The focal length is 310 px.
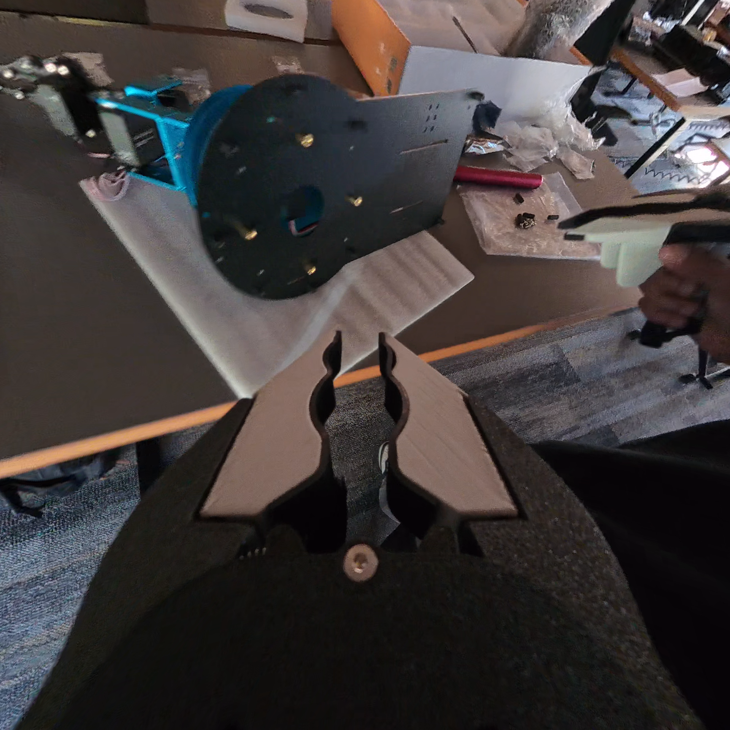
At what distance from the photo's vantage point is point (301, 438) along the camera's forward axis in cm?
8.0

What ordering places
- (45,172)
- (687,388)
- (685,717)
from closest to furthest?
(685,717) → (45,172) → (687,388)

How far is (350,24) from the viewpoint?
48.7 cm

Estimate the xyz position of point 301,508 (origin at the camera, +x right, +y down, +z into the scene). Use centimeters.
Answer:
(-1.4, 3.2, 6.8)

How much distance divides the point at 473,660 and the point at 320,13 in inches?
33.96

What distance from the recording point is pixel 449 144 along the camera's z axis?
11.93 inches

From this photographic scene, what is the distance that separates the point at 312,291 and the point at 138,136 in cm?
20.2

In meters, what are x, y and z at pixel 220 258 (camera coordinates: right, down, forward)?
(-0.102, -0.075, 0.217)

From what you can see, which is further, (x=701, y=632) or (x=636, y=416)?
(x=636, y=416)

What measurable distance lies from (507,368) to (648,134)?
3.610 meters

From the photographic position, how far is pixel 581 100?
1.763 meters

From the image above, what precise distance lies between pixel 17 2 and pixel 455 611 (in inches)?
30.73

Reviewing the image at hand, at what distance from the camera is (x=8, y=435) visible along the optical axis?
21.0cm

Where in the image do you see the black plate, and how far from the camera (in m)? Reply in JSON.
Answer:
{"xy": [316, 185], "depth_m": 0.231}

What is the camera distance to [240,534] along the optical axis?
59mm

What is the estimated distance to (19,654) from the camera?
0.886 meters

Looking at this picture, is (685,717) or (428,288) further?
(428,288)

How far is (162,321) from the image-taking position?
264 mm
